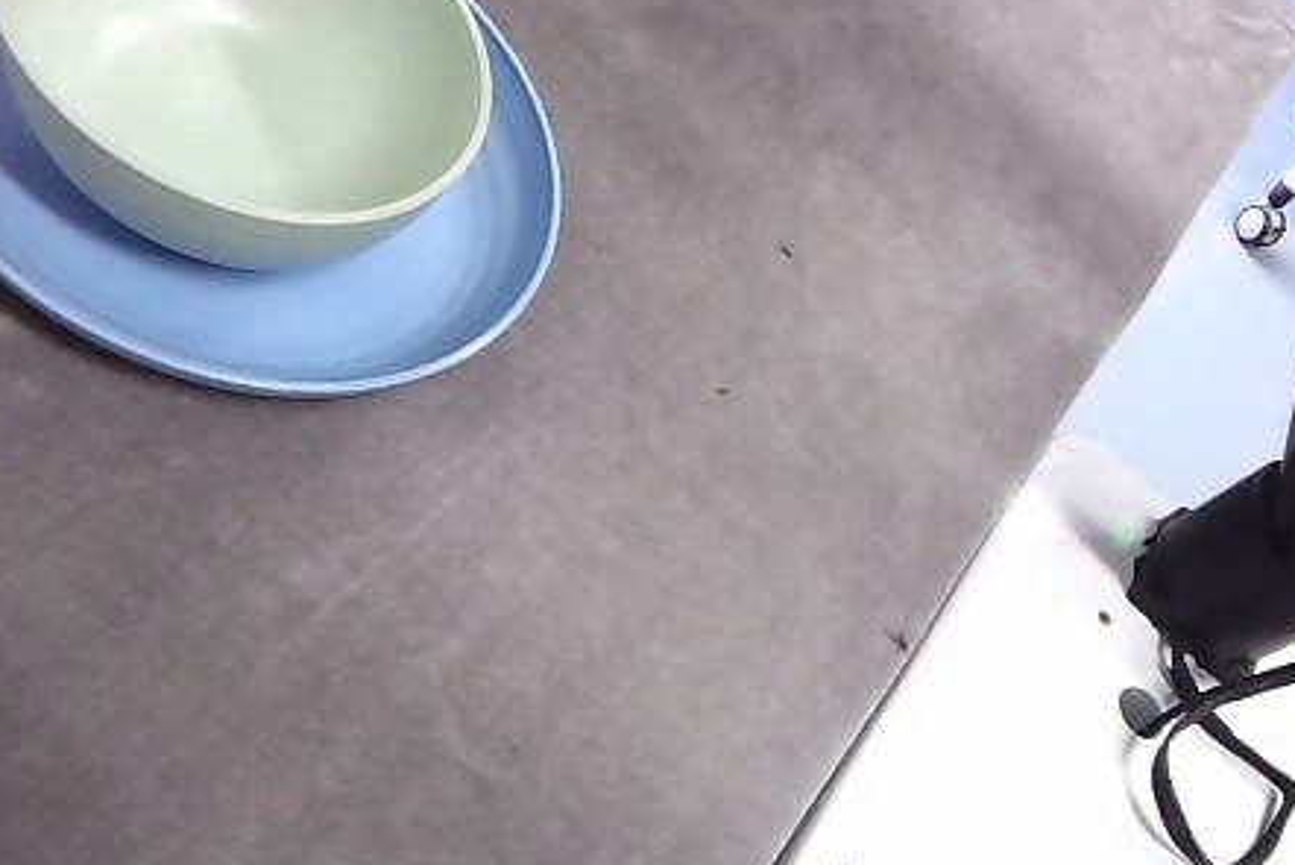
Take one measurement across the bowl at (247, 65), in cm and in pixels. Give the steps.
Real size ≈ 13.5 cm
Opposite edges: (10, 79), (490, 79)
Size in the image = 490 - 10 = 480 px
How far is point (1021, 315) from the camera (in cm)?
56.2
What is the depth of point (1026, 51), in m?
0.652
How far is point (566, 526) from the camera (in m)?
0.414
